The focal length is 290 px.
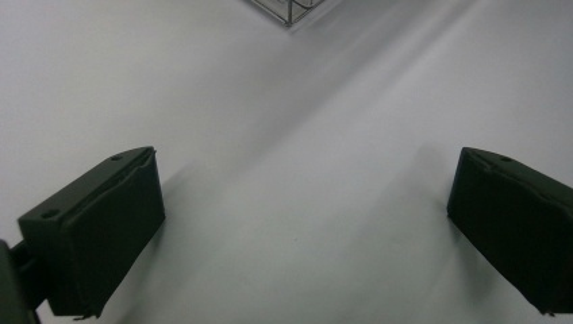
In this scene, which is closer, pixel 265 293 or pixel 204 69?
pixel 265 293

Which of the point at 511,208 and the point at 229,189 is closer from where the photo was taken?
the point at 511,208

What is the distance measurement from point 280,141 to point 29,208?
0.087 metres

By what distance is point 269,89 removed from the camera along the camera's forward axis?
11.6 cm

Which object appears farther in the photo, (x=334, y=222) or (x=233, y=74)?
(x=233, y=74)

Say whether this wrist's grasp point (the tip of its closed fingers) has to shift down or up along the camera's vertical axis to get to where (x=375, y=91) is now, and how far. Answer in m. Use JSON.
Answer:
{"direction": "up", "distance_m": 0.030}

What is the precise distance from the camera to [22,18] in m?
0.129

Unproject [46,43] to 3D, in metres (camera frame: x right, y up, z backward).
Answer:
(-0.102, 0.050, -0.124)

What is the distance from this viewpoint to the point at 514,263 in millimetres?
67

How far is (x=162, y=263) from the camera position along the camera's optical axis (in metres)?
0.090

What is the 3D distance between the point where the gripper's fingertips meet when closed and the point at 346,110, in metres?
0.026

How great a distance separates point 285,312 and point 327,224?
2.9 centimetres

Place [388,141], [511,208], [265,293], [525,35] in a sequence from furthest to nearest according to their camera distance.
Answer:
[525,35] > [388,141] > [265,293] > [511,208]

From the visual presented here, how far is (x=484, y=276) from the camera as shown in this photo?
3.56 inches

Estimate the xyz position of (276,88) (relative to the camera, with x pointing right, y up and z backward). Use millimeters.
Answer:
(-4, 29, -116)

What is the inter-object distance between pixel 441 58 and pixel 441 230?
0.241 feet

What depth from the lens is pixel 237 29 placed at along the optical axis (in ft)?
0.421

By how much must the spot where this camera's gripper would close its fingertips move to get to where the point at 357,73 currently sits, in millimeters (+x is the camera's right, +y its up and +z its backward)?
(19, 38, -8)

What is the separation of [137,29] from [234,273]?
4.40 inches

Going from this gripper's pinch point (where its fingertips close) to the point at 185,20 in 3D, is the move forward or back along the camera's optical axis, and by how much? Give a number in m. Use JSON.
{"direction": "forward", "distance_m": 0.018}

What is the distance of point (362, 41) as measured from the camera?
127 millimetres

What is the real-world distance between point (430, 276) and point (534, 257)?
0.107 ft

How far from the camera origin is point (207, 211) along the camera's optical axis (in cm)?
9.7

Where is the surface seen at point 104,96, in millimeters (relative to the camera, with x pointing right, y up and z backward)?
(-71, 26, -114)

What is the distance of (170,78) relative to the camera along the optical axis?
11.8 cm

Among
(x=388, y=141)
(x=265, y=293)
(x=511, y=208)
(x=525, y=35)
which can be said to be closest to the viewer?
(x=511, y=208)

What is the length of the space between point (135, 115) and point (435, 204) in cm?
11.3
